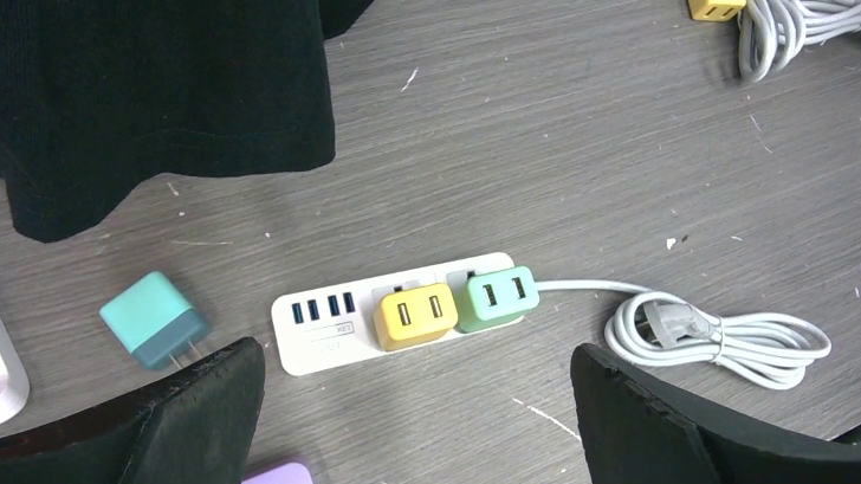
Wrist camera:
Looking at this photo, which side of the teal plug at x=157, y=326 holds the yellow USB plug at x=415, y=316, right or left?
right
If the picture were rotated 270 degrees clockwise, would the yellow USB plug at x=415, y=316 appear below or above the teal plug at x=157, y=326?
above
